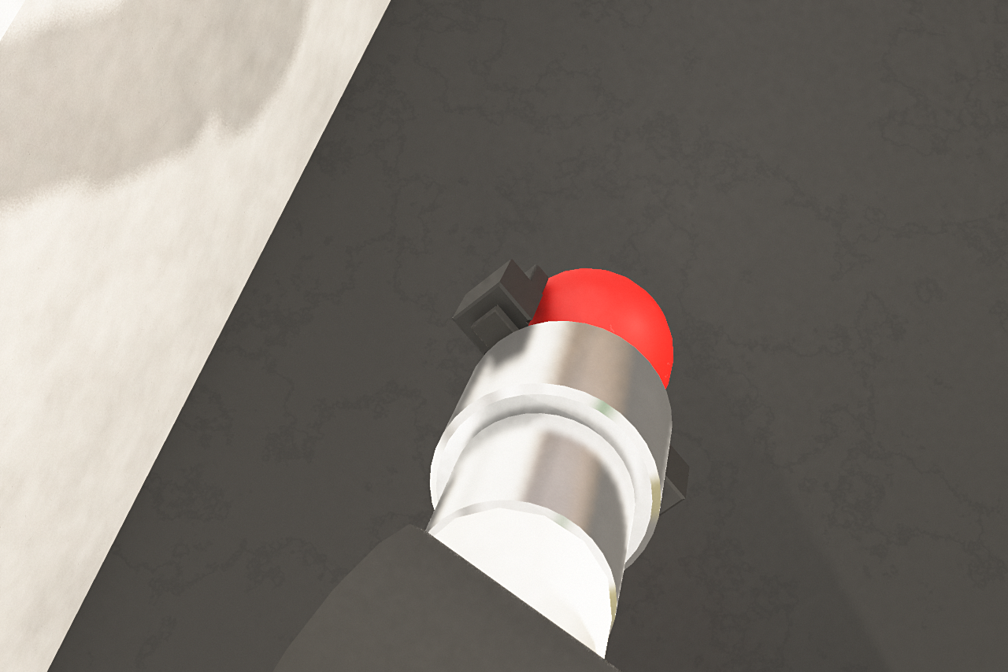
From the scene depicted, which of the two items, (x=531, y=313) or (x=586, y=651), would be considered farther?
(x=531, y=313)

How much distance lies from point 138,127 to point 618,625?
38.2 centimetres

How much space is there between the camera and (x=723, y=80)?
1.019 m

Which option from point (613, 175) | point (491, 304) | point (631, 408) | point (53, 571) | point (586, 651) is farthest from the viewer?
point (613, 175)

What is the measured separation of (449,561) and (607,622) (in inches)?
2.85

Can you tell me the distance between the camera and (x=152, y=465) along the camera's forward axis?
0.923 metres

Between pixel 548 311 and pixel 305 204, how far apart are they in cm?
43.7

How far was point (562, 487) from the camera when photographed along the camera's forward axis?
0.436 m

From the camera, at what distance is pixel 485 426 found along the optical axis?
0.486m

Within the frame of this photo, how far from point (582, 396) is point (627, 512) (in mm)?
39

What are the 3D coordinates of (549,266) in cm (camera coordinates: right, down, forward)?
(2.8, -4.3, 96.9)

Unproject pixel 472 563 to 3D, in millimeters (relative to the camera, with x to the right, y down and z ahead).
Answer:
(-8, 57, 393)

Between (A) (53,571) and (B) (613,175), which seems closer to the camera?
(A) (53,571)

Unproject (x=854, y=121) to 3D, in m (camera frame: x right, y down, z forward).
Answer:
(0.226, -0.139, 1.006)

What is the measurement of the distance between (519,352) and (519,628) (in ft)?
0.560

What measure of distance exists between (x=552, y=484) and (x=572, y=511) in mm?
12

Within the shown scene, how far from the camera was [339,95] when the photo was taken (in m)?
1.014

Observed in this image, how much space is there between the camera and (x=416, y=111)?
1014 mm

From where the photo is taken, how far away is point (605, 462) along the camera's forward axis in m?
0.466

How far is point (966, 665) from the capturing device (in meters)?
0.870

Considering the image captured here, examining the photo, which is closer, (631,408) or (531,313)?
(631,408)

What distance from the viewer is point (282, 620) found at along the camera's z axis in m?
0.886

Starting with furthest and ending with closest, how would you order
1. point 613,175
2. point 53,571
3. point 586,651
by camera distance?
1. point 613,175
2. point 53,571
3. point 586,651
